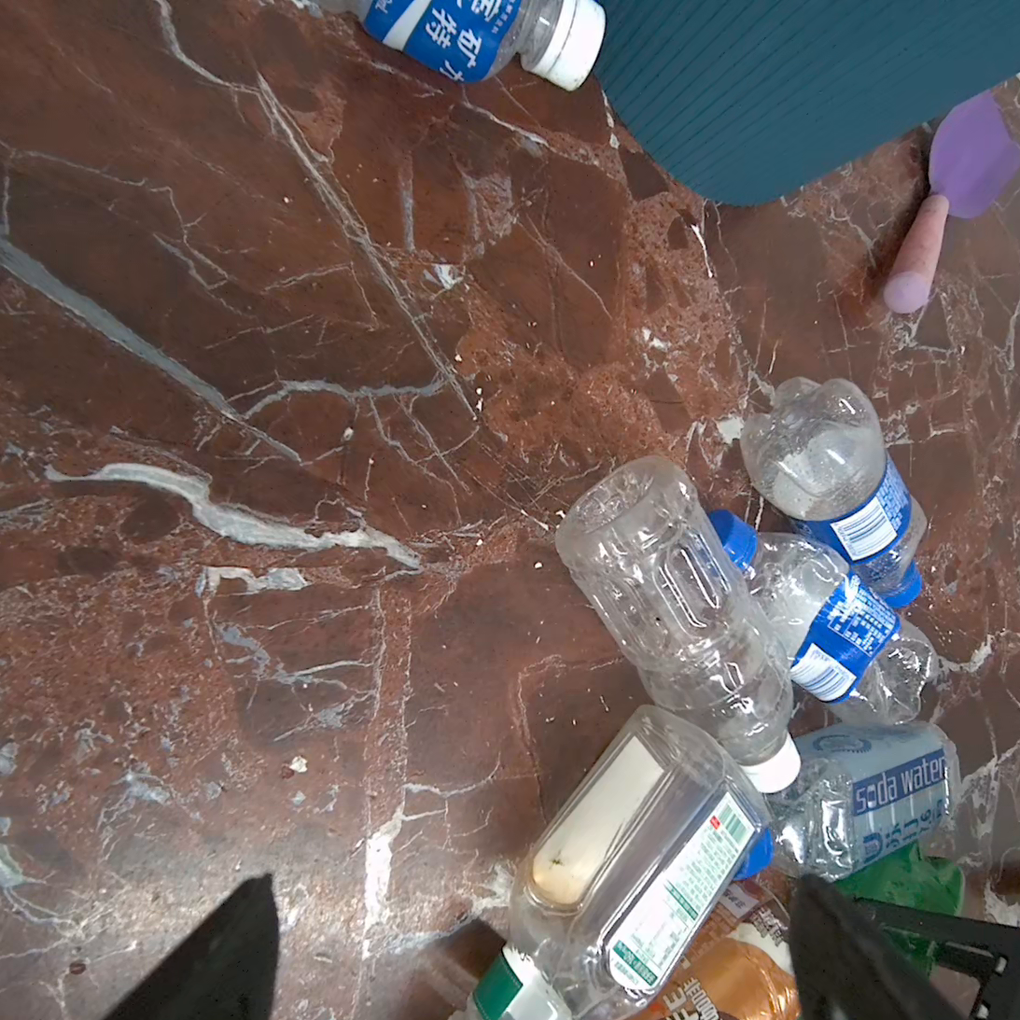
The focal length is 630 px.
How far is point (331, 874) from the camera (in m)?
0.241
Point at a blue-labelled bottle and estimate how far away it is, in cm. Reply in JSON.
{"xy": [812, 449], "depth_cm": 29.6}
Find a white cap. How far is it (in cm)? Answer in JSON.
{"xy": [576, 40], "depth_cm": 25.2}
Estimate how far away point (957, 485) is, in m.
0.459
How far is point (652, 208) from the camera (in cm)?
32.5
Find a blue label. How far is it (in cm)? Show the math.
Position in the image: (856, 623)
Edge pixels: (814, 619), (870, 665)
Apparent span = √((870 − 814)² + (665 − 619)²) = 72 px
Physical span ≈ 3.7 cm
Depth = focal length × physical span ÷ apparent span = 630 × 3.7 ÷ 72 = 32.4 cm
